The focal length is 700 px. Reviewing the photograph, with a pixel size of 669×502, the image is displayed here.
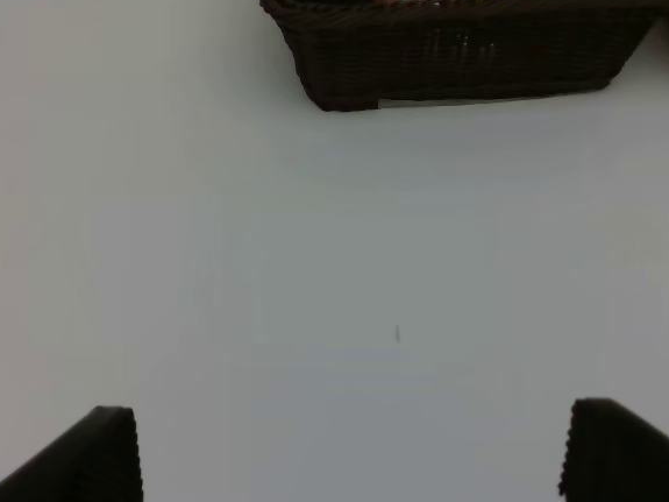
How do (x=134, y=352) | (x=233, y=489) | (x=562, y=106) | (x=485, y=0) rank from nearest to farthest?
(x=233, y=489)
(x=134, y=352)
(x=485, y=0)
(x=562, y=106)

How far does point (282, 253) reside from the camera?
0.450 meters

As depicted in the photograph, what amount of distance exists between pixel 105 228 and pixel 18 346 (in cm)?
9.4

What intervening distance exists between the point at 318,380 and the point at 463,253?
12.7 cm

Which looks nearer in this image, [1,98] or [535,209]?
[535,209]

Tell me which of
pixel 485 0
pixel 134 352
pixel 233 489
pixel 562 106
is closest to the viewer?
pixel 233 489

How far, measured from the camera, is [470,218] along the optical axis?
46.6 cm

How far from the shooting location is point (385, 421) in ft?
1.239

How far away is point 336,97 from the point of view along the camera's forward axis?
51.5 centimetres

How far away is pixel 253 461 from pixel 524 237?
221 mm

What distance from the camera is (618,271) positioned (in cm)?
43.6

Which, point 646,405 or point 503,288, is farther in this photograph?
point 503,288

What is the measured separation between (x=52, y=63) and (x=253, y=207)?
0.231 metres

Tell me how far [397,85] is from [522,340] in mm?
207

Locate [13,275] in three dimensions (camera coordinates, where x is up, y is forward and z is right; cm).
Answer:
(-1.5, 44.0, -19.9)

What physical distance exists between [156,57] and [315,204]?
0.207 metres

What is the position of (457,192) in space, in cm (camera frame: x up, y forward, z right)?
(4.0, 48.0, 8.4)

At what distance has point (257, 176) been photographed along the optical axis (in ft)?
1.616

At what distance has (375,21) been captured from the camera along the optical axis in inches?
17.51

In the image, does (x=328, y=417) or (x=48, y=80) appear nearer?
(x=328, y=417)

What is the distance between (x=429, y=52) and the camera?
0.480 m

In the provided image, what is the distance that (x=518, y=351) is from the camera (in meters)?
0.403

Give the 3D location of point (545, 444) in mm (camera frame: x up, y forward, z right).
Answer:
(-100, 368, 109)
